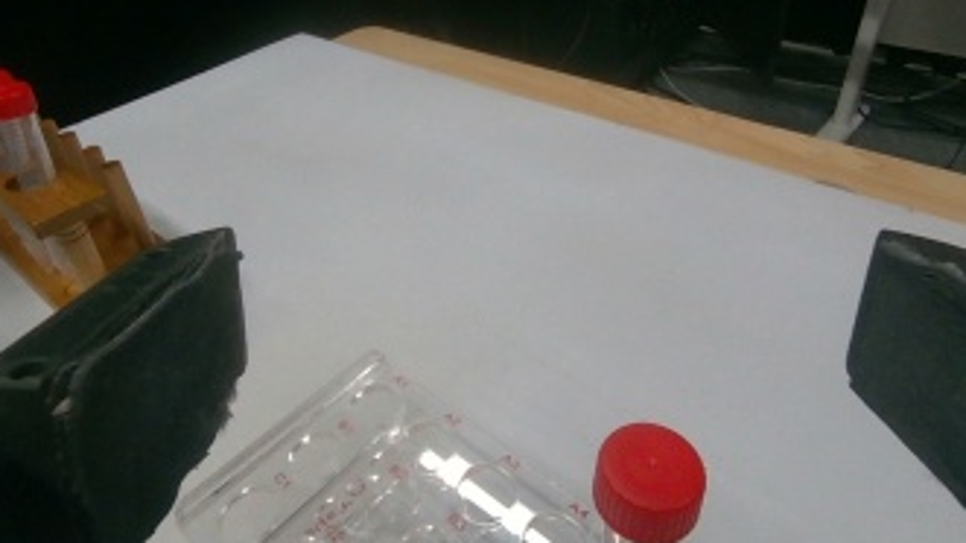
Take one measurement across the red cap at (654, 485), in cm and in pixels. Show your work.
Real span ≈ 2.0 cm
Edges: (595, 475), (702, 493)
Span in pixels = √((702 - 595)² + (493 - 475)²) = 109 px
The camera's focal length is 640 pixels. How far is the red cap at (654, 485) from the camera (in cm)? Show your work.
Depth = focal length × real span / span in pixels = 640 × 2.0 / 109 = 11.7 cm
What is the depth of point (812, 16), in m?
1.973
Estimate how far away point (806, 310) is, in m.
0.324
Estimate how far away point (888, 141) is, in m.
1.590
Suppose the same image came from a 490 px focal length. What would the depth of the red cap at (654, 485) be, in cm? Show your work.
Depth = focal length × real span / span in pixels = 490 × 2.0 / 109 = 9.0 cm
